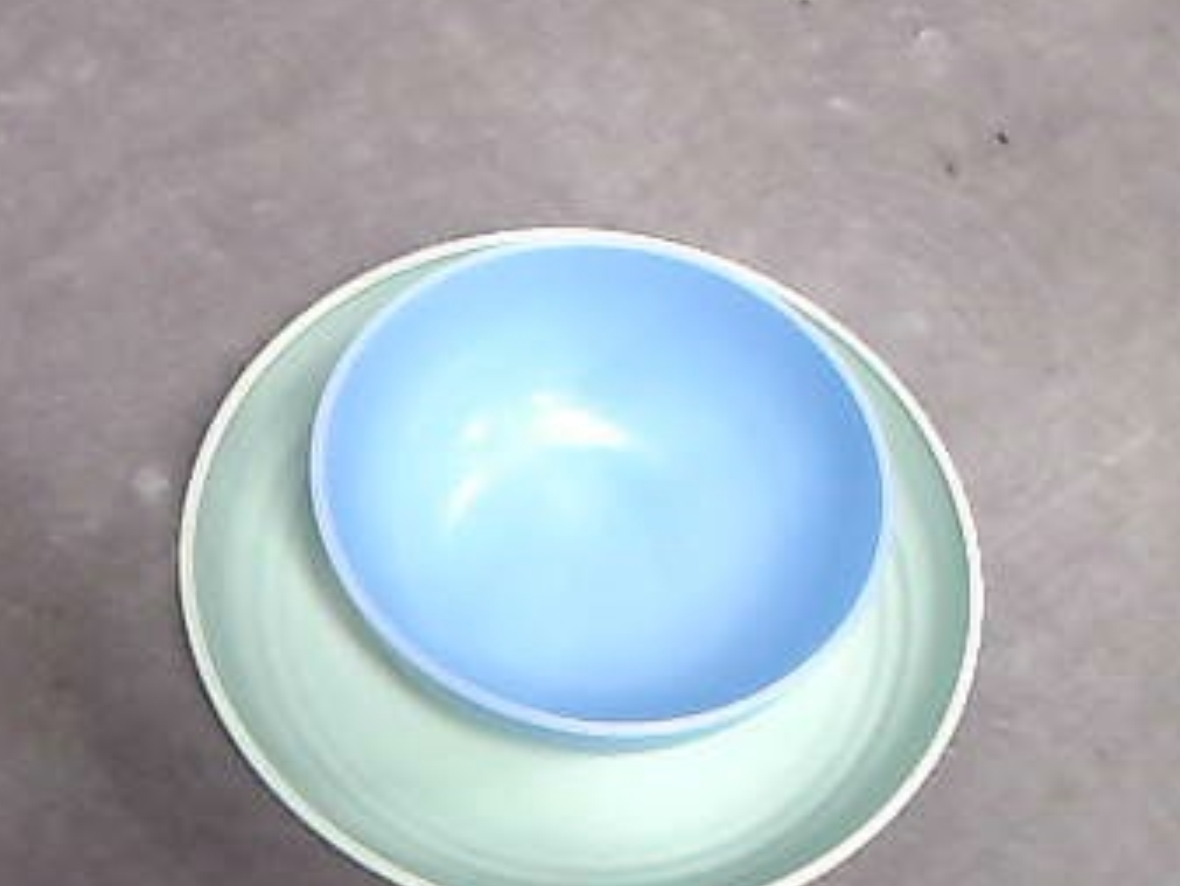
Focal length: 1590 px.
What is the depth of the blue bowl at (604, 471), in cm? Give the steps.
Physical size: about 13.4 cm
Edge pixels: (433, 279), (765, 694)
Size in the image = sqrt((765 - 433)^2 + (694 - 279)^2) = 531 px
Depth = focal length * physical size / size in the image = 1590 * 13.4 / 531 = 40.1 cm
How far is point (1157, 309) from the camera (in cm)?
49.5
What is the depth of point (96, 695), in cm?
38.8
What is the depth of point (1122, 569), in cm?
45.1
